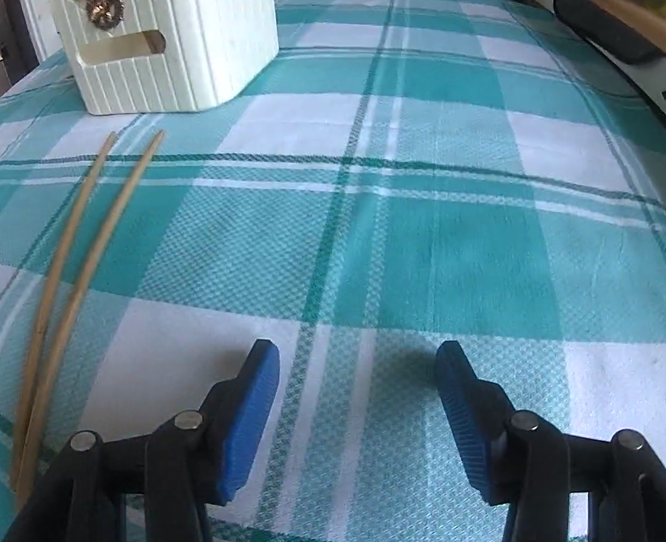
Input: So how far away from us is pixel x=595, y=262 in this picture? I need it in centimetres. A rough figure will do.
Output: 14 centimetres from the camera.
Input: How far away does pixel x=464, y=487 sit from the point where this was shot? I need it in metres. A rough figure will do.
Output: 0.10 metres or so.
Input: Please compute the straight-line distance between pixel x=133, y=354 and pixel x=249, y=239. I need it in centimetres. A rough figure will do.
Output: Looks like 7 centimetres.
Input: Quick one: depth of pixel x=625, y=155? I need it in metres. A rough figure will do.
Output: I'd estimate 0.19 metres.
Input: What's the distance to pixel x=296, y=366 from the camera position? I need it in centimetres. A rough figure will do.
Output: 13 centimetres.
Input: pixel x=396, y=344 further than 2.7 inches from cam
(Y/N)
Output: Y
